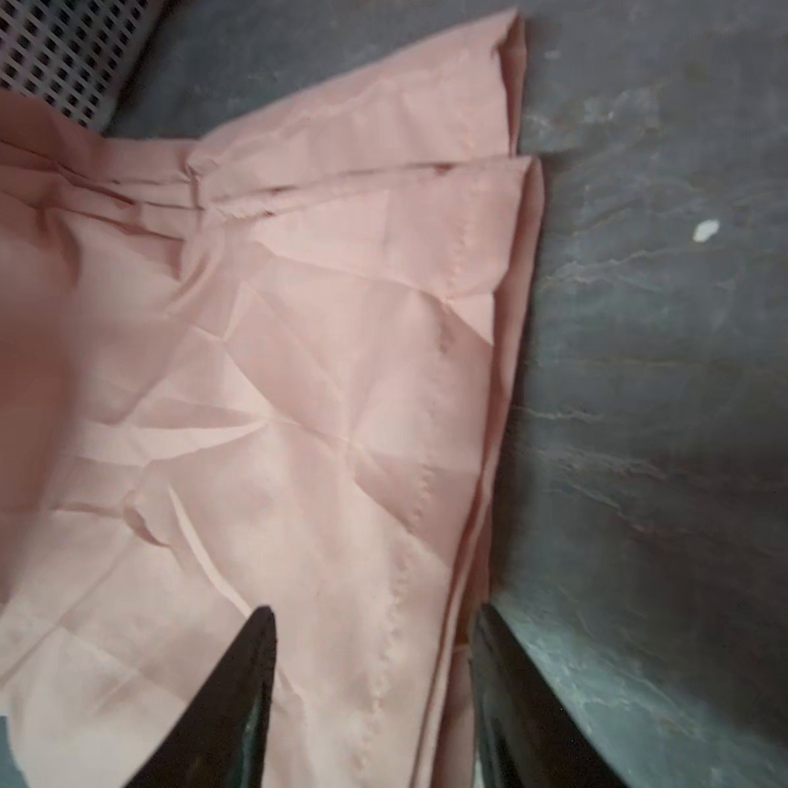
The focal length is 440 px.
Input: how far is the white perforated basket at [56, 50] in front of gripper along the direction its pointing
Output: 33.1 cm
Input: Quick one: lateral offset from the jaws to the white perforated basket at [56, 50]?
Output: 22.2 cm left
